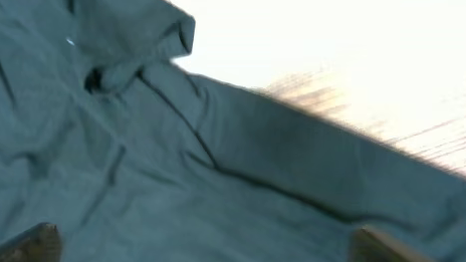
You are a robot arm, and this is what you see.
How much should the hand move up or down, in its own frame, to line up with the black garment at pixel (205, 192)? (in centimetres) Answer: 11.9 centimetres down.
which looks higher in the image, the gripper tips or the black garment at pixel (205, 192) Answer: The black garment at pixel (205, 192).
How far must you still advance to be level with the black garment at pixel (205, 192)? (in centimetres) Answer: 18.4 centimetres forward.
